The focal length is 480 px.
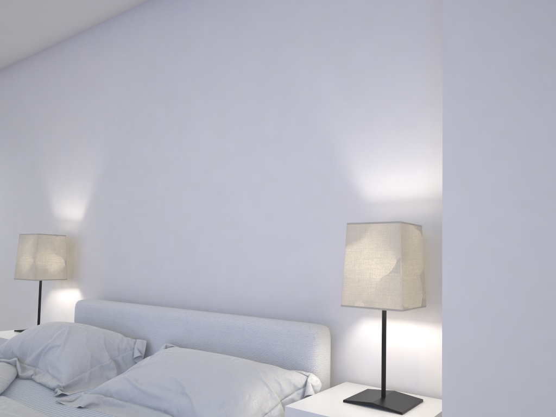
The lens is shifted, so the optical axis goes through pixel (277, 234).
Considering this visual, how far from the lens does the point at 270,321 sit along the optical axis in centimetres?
190

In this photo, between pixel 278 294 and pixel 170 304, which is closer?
pixel 278 294

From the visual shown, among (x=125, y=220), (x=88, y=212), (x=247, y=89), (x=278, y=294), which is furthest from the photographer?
(x=88, y=212)

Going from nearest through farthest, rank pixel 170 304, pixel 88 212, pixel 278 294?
pixel 278 294, pixel 170 304, pixel 88 212

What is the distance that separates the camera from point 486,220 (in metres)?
1.29

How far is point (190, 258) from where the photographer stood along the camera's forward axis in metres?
2.39

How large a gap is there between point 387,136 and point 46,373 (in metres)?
1.77

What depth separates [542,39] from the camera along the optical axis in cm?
123

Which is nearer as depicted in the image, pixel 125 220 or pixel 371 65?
pixel 371 65

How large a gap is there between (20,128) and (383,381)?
3.22 m

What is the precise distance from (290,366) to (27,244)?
189 cm

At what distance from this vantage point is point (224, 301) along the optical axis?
7.34 ft

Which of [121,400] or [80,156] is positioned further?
[80,156]

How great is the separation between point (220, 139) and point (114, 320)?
3.48 ft

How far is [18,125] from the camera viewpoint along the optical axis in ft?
11.6

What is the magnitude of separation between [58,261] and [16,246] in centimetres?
80

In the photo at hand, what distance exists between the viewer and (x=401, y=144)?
1763 mm

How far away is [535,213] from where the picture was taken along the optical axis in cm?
122

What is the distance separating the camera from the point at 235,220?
2.22m

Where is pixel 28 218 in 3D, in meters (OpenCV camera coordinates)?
(-1.75, -0.11, 3.38)

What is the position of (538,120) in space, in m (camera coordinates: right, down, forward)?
(0.67, -0.29, 1.23)

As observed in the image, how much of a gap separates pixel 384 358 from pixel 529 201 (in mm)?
665

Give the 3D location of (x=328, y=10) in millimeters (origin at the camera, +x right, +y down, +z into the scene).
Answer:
(210, -924, 1985)
